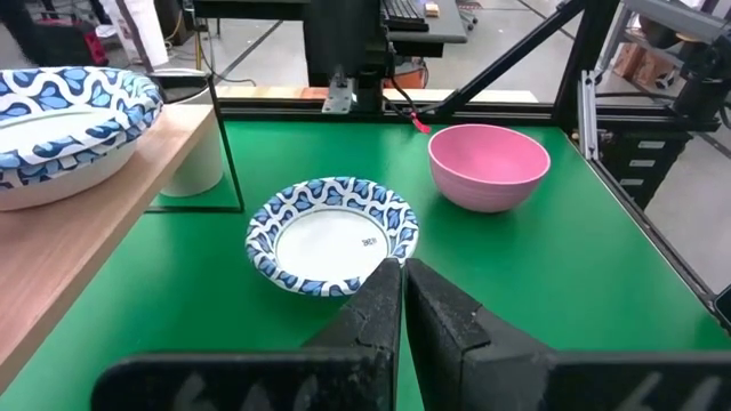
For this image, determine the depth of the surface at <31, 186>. 22.4 cm
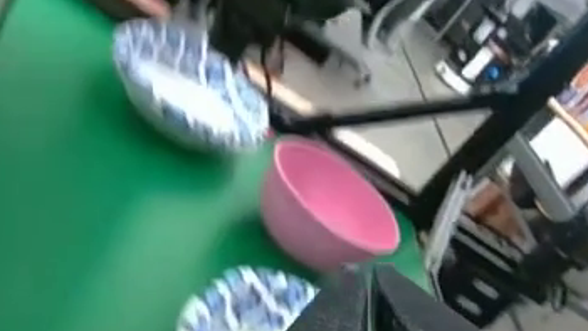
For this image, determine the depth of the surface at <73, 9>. 64.1 cm
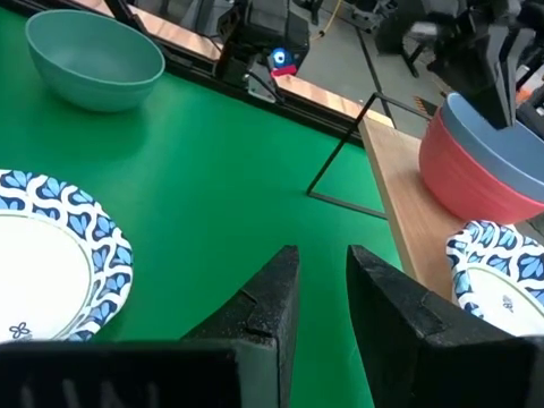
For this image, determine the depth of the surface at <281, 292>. 7.5 cm
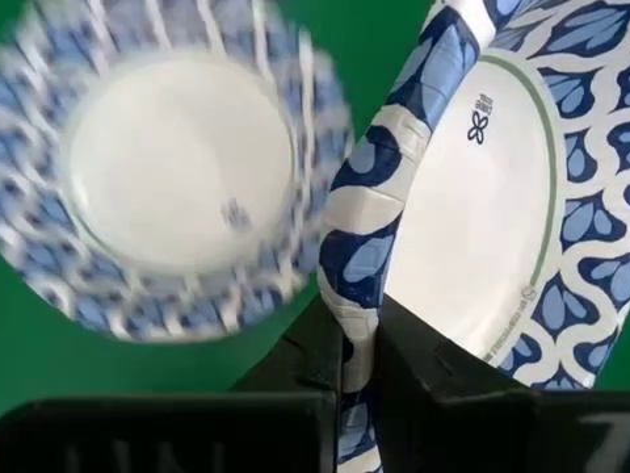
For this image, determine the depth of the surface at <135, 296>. 22.0 cm
